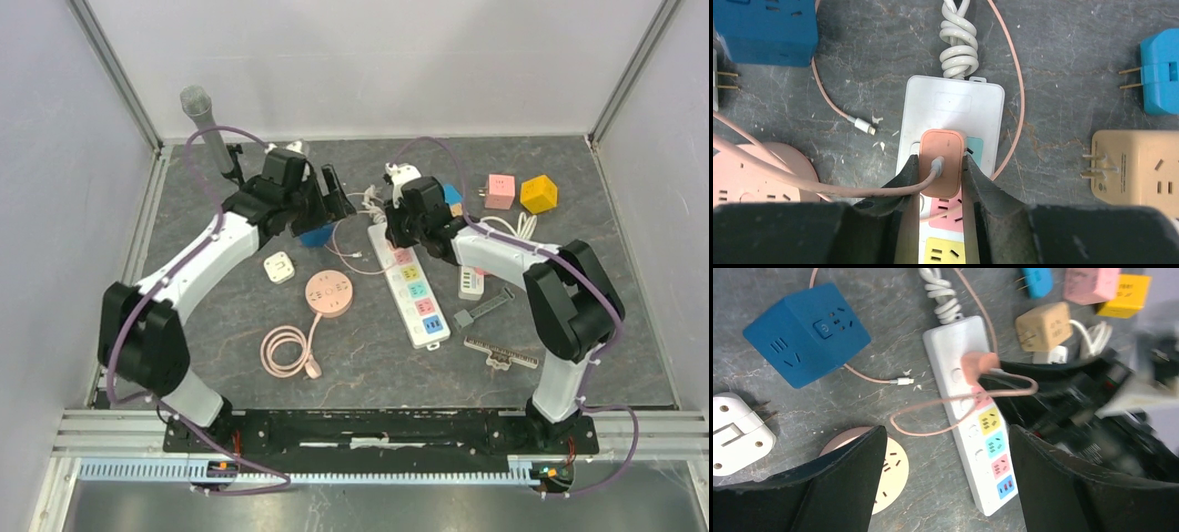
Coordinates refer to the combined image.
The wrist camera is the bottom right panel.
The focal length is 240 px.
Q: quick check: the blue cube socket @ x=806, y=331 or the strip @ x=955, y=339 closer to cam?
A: That's the blue cube socket.
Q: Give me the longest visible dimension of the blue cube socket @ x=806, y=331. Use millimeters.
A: Roughly 81 mm.
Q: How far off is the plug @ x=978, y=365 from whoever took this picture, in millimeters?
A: I'd say 272 mm.
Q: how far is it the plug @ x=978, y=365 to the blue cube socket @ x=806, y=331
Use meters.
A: Somewhere around 0.170 m.
